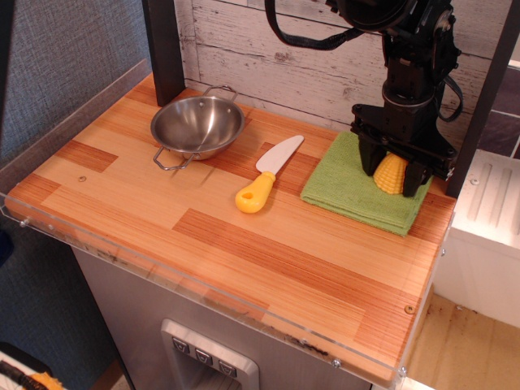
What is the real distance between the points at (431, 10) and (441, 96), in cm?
11.5
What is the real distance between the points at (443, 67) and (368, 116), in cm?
9.1
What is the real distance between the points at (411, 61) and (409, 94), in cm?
2.9
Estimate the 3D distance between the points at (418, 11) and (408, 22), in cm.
1.2
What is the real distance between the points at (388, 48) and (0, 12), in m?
0.307
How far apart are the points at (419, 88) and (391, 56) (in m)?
0.032
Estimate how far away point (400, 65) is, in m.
0.368
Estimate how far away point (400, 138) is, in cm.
42.0
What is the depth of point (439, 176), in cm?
42.5
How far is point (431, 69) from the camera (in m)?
0.368
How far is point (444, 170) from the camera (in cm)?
41.8
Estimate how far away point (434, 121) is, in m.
0.429
